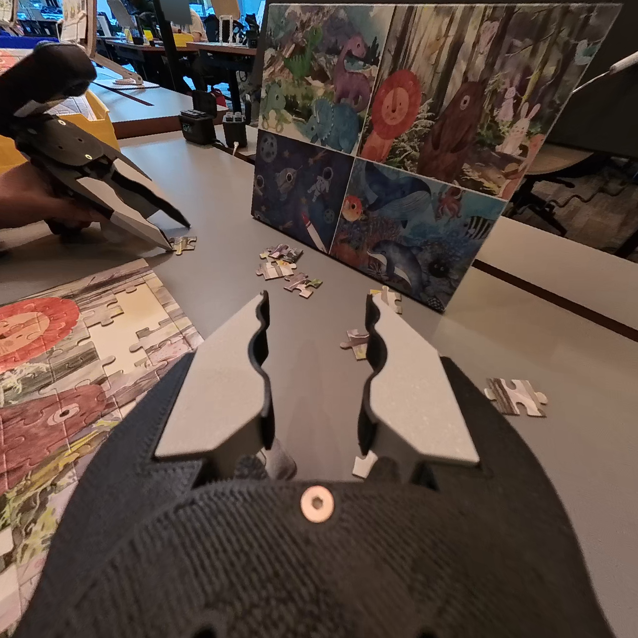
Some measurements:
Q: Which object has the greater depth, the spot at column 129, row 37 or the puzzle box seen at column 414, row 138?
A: The more distant is the spot at column 129, row 37.
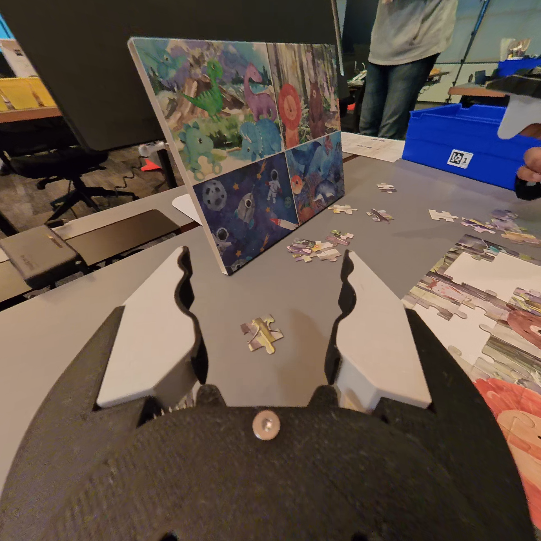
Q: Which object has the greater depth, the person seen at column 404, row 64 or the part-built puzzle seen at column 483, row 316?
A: The more distant is the person.
